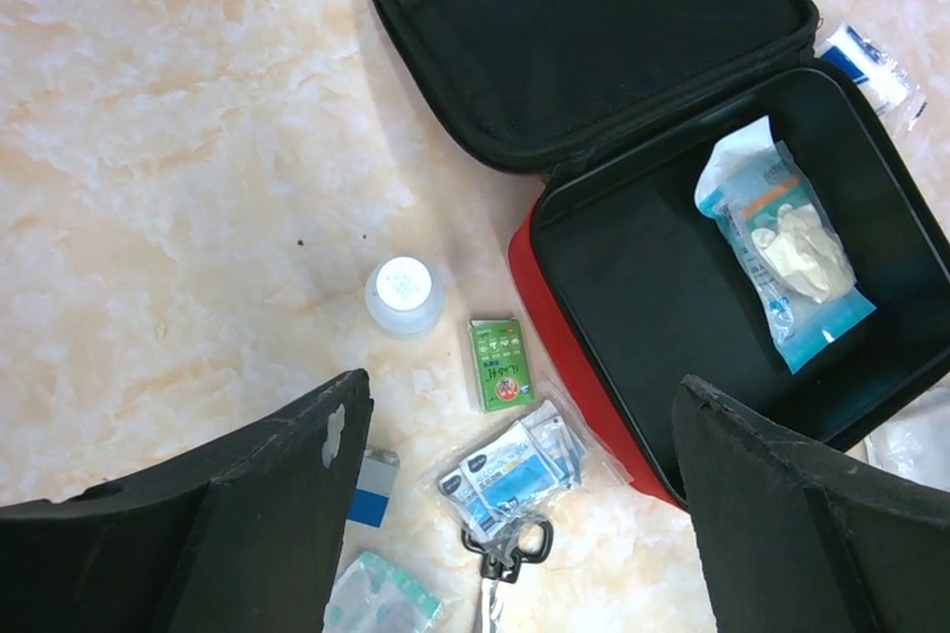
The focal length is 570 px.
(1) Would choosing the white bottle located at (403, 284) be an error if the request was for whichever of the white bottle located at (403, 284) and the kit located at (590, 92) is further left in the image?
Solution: no
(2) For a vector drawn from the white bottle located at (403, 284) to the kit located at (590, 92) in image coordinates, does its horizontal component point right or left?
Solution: right
